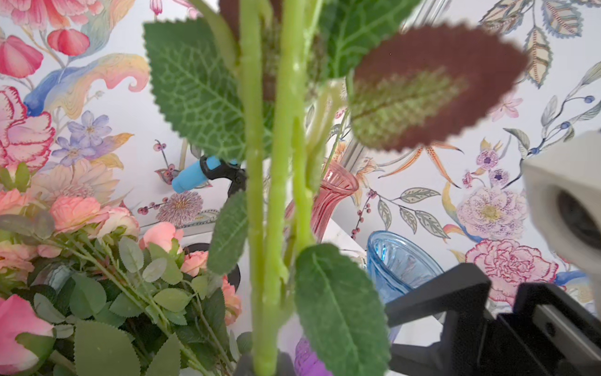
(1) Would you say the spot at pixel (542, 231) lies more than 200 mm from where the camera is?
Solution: no
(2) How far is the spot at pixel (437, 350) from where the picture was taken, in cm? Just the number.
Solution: 17.7
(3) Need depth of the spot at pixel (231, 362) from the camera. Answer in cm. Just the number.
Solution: 35.5
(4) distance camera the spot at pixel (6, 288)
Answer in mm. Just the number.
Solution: 280
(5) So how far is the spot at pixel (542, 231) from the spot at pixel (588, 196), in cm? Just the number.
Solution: 3.0
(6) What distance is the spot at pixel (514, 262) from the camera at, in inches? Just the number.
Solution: 26.6
